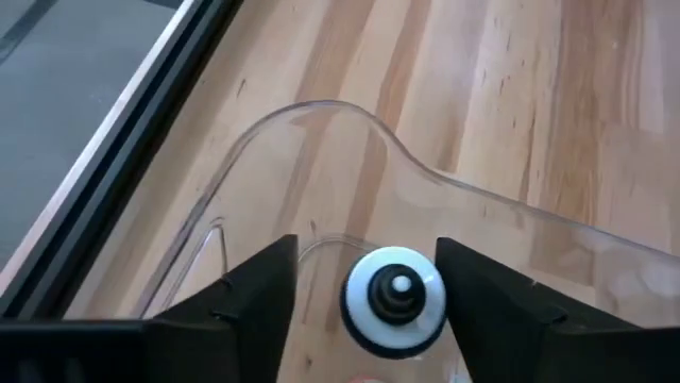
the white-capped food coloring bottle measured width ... 0.029m
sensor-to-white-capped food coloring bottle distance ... 0.092m
